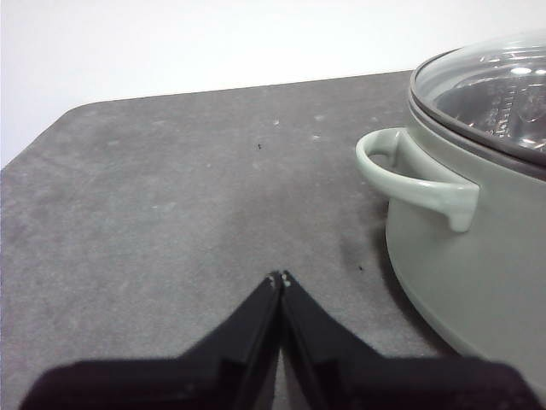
how much further is the spot at pixel [39, 221] than the lid at [490, 90] from the cam
I need it in cm. A rough figure will do. Answer in a sentence.
=> Measured from the camera, the spot at pixel [39, 221] sits behind the lid at [490, 90] by 12 centimetres.
What's the z-distance of the spot at pixel [419, 26] from the camera in cm? A rough figure will do. Tell me briefly.
=> The spot at pixel [419, 26] sits 73 centimetres from the camera.
How far back from the lens is the spot at pixel [425, 326] in cm? A rough figure will do. Answer in a sentence.
=> The spot at pixel [425, 326] lies at roughly 26 centimetres from the camera.
checking depth order, the spot at pixel [421, 348] or the spot at pixel [194, 259] nearer the camera? Answer in a sentence.
=> From the camera's viewpoint, the closer of the spot at pixel [421, 348] and the spot at pixel [194, 259] is the spot at pixel [421, 348].
Tell me the distance from the viewpoint to the spot at pixel [71, 242]. I need it in cm. A rough figure will do. Answer in a sentence.
=> The spot at pixel [71, 242] appears at a camera distance of 37 centimetres.
Distance of the spot at pixel [495, 331] from the lens in cm? A rough figure will do. Answer in a sentence.
=> The estimated depth of the spot at pixel [495, 331] from the camera is 18 centimetres.
How far apart are the spot at pixel [421, 348] and the lid at [490, 90] in real space, point to point in cm? A rough figure will do. Answer in a sentence.
=> The spot at pixel [421, 348] and the lid at [490, 90] are 19 centimetres apart.
Kindly provide the distance between the spot at pixel [425, 326] and the spot at pixel [71, 242]. I need it in cm. A rough figure will do. Answer in a sentence.
=> The Euclidean distance from the spot at pixel [425, 326] to the spot at pixel [71, 242] measures 32 centimetres.
